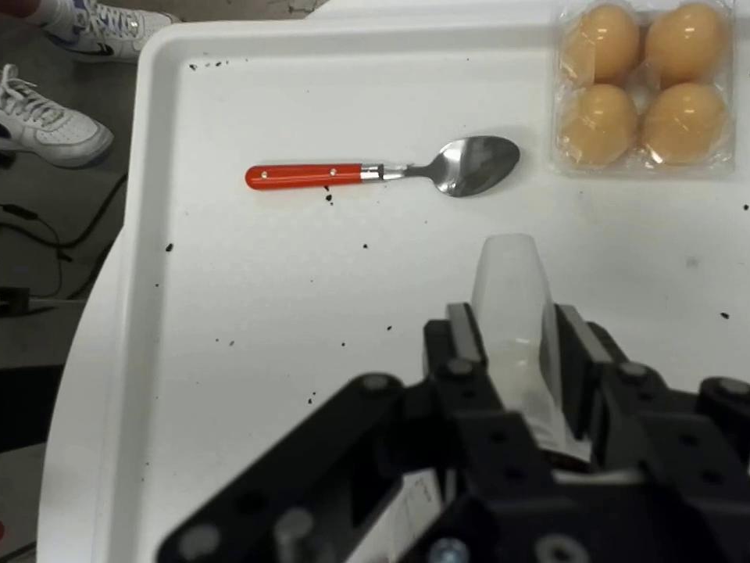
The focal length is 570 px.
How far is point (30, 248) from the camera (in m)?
1.335
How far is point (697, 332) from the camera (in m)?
0.361
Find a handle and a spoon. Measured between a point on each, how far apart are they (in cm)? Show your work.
Handle: at (280, 177), depth ≈ 40.4 cm
Spoon: at (474, 163), depth ≈ 37.6 cm
Gap across the image ≈ 13.4 cm
Depth gap = 40.4 − 37.6 = 2.8 cm
Straight-line distance = √(gap across the image² + depth gap²) = √(13.4² + 2.8²) = 13.7 cm
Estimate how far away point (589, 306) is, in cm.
37.3
